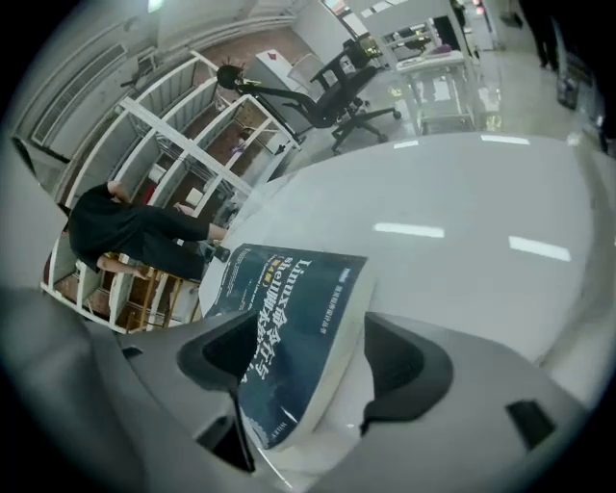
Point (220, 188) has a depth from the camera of 178 cm.
